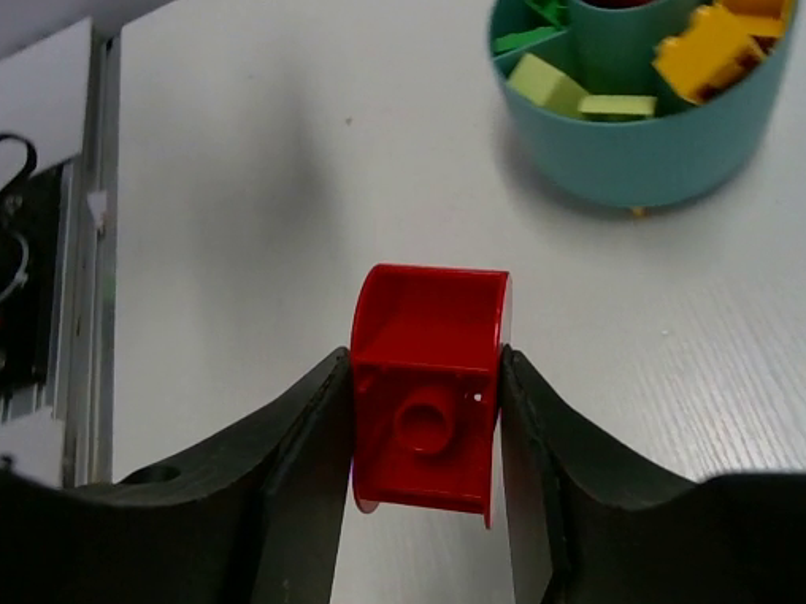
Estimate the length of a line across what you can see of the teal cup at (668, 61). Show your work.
Real size ≈ 13.8 cm
Edge pixels: (492, 61), (787, 61)
Size in the image = 787 - 492 = 295 px
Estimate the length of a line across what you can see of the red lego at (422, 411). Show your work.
Real size ≈ 5.3 cm
Edge pixels: (413, 505), (436, 268)
Size in the image = √((436 - 413)² + (505 - 268)²) = 238 px
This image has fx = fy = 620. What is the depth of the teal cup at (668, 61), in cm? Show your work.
Distance = focal length × real size / size in the image = 620 × 13.8 / 295 = 29.0 cm
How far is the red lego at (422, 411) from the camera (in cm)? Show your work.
Distance = focal length × real size / size in the image = 620 × 5.3 / 238 = 13.8 cm
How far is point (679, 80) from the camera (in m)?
0.246
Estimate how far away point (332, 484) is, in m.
0.112
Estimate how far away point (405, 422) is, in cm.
13.5
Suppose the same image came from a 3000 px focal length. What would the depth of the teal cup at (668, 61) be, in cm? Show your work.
Distance = focal length × real size / size in the image = 3000 × 13.8 / 295 = 140.3 cm
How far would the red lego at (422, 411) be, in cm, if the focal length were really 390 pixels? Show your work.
Distance = focal length × real size / size in the image = 390 × 5.3 / 238 = 8.7 cm
